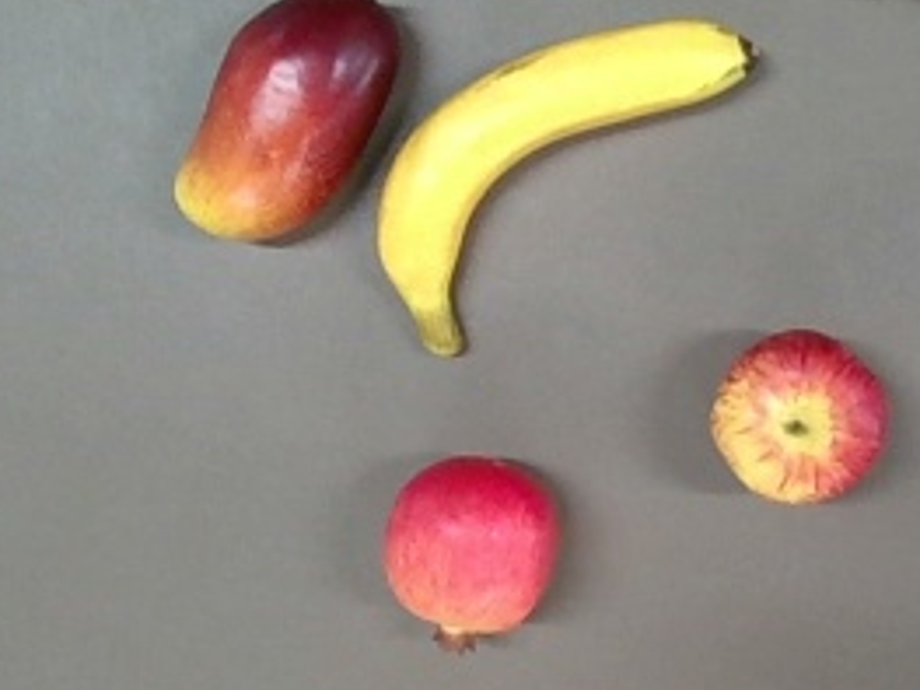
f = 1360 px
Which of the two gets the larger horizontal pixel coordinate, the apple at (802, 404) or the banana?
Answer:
The apple
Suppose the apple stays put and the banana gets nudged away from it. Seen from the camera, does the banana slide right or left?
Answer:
Left
